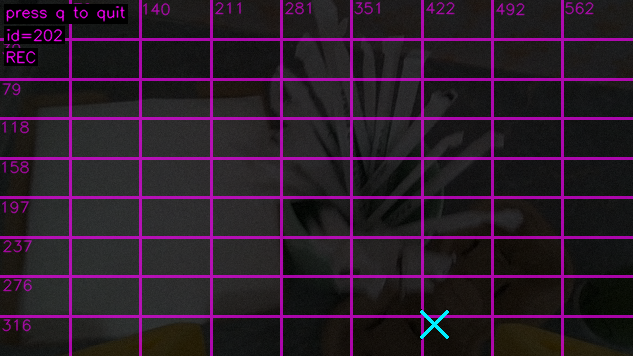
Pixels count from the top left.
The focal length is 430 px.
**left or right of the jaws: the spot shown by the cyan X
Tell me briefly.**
Looks like right.

